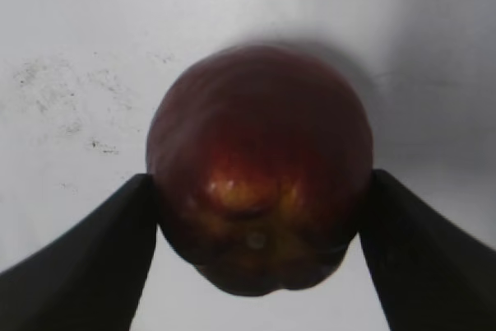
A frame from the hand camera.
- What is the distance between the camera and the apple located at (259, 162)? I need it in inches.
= 3.8
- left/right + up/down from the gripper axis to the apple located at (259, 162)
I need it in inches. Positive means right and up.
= [0.0, 1.0]
